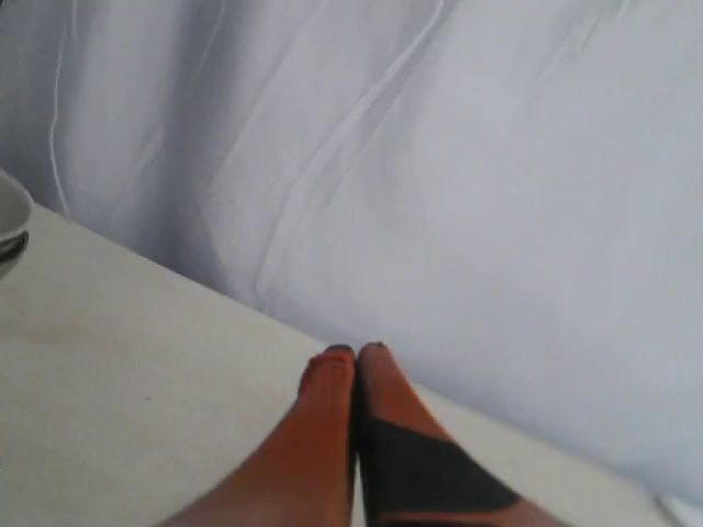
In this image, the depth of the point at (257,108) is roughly 26.5 inches.
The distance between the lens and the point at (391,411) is 3.4 inches.
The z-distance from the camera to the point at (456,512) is 2.4 inches.
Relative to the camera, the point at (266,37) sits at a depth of 25.2 inches.
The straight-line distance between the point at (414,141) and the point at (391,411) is 25.1 inches.
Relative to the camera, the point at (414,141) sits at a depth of 27.6 inches.
